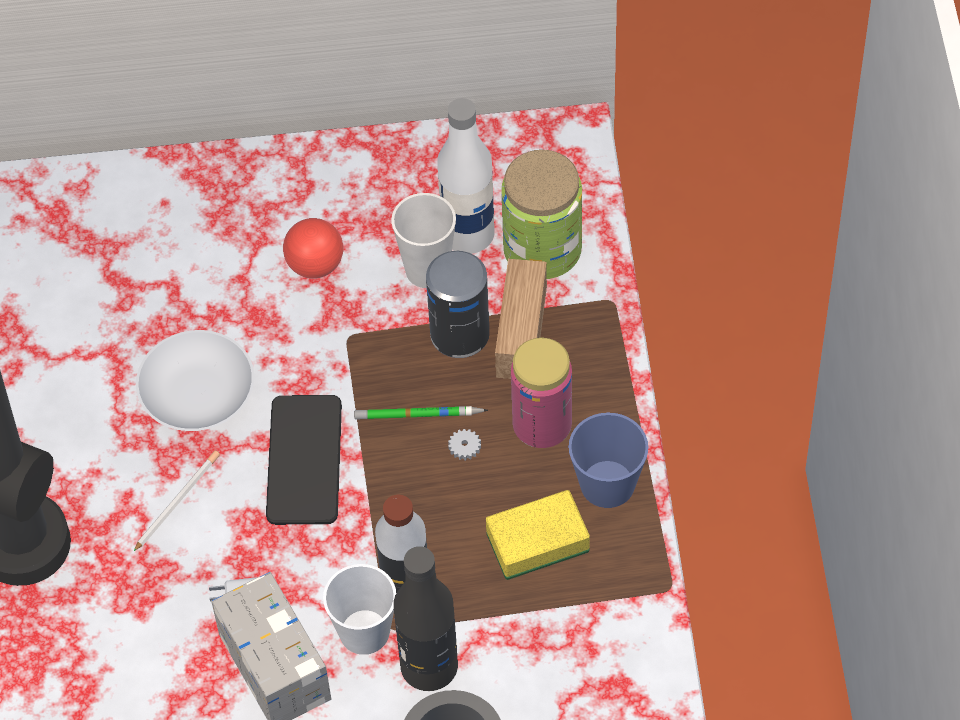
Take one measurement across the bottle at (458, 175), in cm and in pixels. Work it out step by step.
Actual size ≈ 5.8 cm
Endpoints: (438, 177), (491, 174)
Size in pixels = √((491 - 438)² + (177 - 174)²) = 53 px
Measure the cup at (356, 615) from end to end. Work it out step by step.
Actual size ≈ 9.3 cm
Endpoints: (353, 652), (362, 564)
Size in pixels = √((362 - 353)² + (652 - 564)²) = 88 px
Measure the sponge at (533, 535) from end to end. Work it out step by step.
Actual size ≈ 10.0 cm
Endpoints: (493, 549), (582, 519)
Size in pixels = √((582 - 493)² + (549 - 519)²) = 94 px
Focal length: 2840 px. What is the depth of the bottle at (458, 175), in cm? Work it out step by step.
Depth = focal length × actual size / size in pixels = 2840 × 5.8 / 53 = 310.8 cm
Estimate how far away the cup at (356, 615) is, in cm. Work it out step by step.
Depth = focal length × actual size / size in pixels = 2840 × 9.3 / 88 = 300.1 cm
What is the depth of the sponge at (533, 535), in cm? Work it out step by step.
Depth = focal length × actual size / size in pixels = 2840 × 10.0 / 94 = 302.1 cm
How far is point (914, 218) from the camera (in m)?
3.106
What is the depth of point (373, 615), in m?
2.973
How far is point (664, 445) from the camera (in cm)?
417.0
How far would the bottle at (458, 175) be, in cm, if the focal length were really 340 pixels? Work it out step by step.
Depth = focal length × actual size / size in pixels = 340 × 5.8 / 53 = 37.2 cm
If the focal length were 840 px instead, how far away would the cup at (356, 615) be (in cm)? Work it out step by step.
Depth = focal length × actual size / size in pixels = 840 × 9.3 / 88 = 88.8 cm
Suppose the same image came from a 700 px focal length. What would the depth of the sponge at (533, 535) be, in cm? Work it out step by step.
Depth = focal length × actual size / size in pixels = 700 × 10.0 / 94 = 74.5 cm
